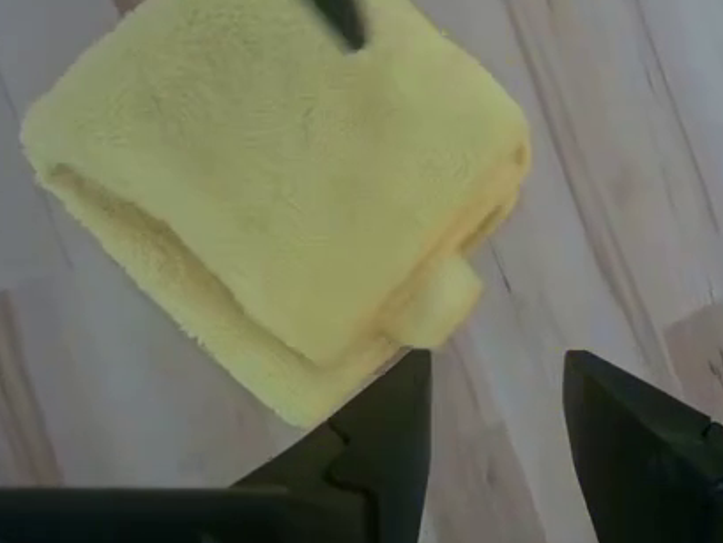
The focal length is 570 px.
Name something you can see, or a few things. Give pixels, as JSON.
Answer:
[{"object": "folded yellow microfiber towel", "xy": [274, 181]}]

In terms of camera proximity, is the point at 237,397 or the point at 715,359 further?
the point at 715,359

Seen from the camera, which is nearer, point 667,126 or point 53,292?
point 53,292

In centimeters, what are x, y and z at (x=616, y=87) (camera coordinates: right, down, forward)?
(12.1, -8.8, 25.8)

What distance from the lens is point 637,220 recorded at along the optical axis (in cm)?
25.3

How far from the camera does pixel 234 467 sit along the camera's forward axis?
0.719 ft

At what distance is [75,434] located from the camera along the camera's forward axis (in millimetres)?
214

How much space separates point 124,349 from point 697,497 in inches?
7.93

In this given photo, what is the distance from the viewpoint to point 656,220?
0.835 ft

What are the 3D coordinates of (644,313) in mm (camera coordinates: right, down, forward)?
(131, 20, 249)

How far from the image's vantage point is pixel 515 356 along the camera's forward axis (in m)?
0.238

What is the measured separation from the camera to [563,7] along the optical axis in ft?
0.845

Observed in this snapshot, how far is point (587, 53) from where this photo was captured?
0.257 m

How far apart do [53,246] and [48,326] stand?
0.028 metres

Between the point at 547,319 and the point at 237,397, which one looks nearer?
the point at 237,397

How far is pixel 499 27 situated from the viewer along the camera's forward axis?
0.252 metres

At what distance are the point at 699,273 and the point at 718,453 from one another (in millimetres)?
231

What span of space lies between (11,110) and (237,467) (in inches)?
5.94
